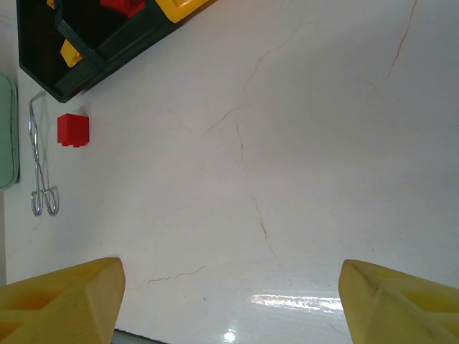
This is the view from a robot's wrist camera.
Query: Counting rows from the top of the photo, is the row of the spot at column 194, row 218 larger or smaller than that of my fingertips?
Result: smaller
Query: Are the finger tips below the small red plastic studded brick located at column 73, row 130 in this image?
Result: yes
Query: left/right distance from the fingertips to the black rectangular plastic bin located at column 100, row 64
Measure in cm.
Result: left: 15.6
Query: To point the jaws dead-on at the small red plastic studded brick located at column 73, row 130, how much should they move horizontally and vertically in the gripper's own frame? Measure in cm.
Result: left: 22.4, then down: 5.3
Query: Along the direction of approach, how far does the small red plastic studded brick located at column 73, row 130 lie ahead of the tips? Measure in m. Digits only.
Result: 0.311
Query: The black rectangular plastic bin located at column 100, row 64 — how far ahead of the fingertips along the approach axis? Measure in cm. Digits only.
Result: 28.4
